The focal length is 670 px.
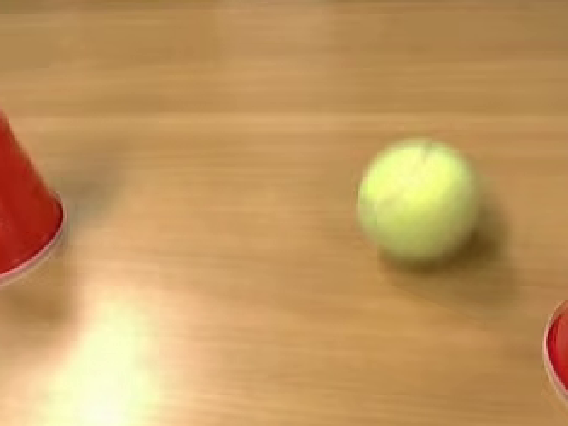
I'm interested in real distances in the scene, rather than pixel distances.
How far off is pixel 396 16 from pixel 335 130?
0.175 m

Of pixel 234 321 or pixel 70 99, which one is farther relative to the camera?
pixel 70 99

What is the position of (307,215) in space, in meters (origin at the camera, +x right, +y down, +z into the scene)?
(0.015, 0.002, 0.416)

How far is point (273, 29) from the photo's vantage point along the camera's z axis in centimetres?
59.3

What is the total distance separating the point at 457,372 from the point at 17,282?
0.844ft

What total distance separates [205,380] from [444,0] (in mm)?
430

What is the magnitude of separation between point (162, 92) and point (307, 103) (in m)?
0.118

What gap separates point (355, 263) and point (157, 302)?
0.115m

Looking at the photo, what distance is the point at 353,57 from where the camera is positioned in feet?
1.806

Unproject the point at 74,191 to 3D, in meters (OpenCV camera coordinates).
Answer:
(-0.144, -0.015, 0.451)

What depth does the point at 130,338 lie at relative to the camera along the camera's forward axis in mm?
354

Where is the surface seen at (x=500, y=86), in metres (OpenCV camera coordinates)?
(0.160, -0.094, 0.504)

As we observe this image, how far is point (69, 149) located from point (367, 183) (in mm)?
241

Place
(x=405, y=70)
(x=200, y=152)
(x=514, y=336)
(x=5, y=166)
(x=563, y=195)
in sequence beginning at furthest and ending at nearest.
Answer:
(x=405, y=70), (x=200, y=152), (x=563, y=195), (x=5, y=166), (x=514, y=336)

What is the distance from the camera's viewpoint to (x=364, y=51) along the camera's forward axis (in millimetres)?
554

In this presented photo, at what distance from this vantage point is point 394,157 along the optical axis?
359 millimetres

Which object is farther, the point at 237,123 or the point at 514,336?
the point at 237,123

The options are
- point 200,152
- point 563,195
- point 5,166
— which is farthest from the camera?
point 200,152

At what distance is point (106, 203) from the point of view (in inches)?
17.30

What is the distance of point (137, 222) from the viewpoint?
1.386ft

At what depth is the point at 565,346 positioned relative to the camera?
12.38 inches

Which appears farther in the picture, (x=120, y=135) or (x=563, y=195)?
(x=120, y=135)

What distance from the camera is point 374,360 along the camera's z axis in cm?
33.2
